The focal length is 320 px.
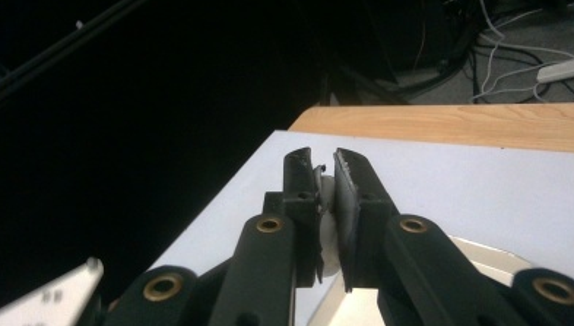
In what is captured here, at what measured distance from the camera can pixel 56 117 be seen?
886mm

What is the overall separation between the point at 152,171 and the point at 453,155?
0.94 meters

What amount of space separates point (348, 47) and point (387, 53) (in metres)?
0.20

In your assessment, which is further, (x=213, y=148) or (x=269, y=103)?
(x=269, y=103)

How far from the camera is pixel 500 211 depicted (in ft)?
0.93

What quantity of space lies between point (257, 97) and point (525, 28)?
1300mm

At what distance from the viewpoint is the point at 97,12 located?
37.96 inches

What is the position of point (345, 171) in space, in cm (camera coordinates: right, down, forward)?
(1.7, 0.3, 9.3)

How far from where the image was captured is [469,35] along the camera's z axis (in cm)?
147.3

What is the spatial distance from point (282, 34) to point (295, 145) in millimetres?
912

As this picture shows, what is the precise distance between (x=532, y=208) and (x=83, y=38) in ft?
3.57

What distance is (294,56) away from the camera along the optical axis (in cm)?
136.9

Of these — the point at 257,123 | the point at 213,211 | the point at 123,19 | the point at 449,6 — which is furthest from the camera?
the point at 449,6

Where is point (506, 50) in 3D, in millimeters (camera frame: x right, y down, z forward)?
(997, -512, 1412)

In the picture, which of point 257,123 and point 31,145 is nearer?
point 31,145

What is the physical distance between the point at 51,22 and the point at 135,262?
76.3 centimetres

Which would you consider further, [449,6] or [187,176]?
[449,6]

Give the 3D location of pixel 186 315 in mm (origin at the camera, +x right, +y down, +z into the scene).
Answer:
(-17, 26, 55)

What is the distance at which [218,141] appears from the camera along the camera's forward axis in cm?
117.5

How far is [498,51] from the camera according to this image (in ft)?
4.70

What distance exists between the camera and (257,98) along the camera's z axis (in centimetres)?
126.2

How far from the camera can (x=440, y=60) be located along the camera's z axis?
146.9 centimetres

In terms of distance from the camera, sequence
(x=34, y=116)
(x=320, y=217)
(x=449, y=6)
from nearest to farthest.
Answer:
1. (x=320, y=217)
2. (x=34, y=116)
3. (x=449, y=6)
